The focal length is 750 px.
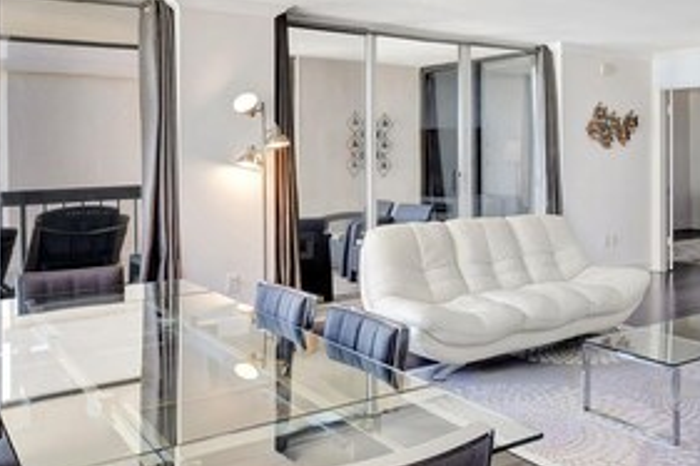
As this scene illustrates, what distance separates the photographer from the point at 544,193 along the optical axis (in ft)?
22.8

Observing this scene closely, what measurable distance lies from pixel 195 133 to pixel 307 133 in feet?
3.60

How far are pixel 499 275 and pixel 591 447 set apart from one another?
174 cm

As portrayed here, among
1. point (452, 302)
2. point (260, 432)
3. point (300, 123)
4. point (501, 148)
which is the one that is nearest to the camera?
point (260, 432)

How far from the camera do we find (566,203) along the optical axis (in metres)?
7.13

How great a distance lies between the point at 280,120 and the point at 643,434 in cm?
319

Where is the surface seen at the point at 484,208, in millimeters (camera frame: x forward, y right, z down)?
(6955, 1284, -248)

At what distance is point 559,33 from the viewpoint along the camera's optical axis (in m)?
6.23

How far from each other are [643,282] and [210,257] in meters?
2.90

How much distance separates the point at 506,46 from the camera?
6835 mm

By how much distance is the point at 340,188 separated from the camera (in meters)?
6.15

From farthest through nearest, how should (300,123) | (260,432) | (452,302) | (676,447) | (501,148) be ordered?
1. (501,148)
2. (300,123)
3. (452,302)
4. (676,447)
5. (260,432)

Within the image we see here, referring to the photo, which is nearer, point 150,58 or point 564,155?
point 150,58

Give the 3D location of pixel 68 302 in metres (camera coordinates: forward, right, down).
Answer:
(3.74, -1.28, 0.30)

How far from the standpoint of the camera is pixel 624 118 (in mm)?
7361

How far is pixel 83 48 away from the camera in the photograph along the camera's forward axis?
5050mm

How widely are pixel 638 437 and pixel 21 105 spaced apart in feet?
13.2

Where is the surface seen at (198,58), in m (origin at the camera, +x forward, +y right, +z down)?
(5.07, -1.00, -1.19)

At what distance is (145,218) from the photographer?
4984mm

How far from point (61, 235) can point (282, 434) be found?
133 inches

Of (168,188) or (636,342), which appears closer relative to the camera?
(636,342)

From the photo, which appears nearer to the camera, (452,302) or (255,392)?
(255,392)

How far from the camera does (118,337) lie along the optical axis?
3.10 m
